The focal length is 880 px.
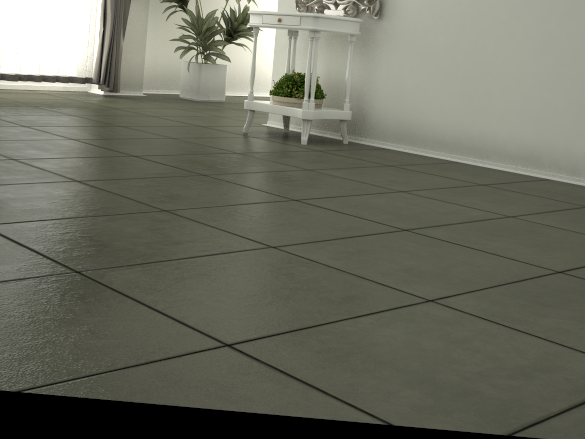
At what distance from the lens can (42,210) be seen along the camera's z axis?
2.97 m

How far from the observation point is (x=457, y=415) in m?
1.54

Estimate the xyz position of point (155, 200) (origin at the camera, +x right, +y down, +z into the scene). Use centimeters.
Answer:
(-49, -7, 328)

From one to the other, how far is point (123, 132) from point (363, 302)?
11.3 feet

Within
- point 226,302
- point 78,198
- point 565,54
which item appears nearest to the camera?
point 226,302

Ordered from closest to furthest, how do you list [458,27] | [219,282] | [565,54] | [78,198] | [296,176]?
1. [219,282]
2. [78,198]
3. [296,176]
4. [565,54]
5. [458,27]

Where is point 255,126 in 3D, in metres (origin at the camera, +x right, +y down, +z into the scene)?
(-0.27, -0.66, 6.32)

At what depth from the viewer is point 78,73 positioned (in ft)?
26.1

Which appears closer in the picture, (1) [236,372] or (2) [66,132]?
(1) [236,372]

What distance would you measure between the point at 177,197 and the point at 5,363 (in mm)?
1732

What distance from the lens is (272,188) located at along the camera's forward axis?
12.2 ft

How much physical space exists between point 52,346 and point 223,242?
977 mm

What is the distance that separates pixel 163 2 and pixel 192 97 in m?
0.96

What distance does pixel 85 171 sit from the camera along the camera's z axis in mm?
3810

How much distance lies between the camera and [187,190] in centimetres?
353

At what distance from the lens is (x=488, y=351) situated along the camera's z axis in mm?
1873

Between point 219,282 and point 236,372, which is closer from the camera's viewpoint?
point 236,372

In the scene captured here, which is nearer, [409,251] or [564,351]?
[564,351]

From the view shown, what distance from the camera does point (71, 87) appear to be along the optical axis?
27.2 ft

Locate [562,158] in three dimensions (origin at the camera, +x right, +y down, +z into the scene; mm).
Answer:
(1437, -313, 4615)

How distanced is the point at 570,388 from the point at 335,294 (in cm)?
69

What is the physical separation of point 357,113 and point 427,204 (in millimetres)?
2258

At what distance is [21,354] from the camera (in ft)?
5.62
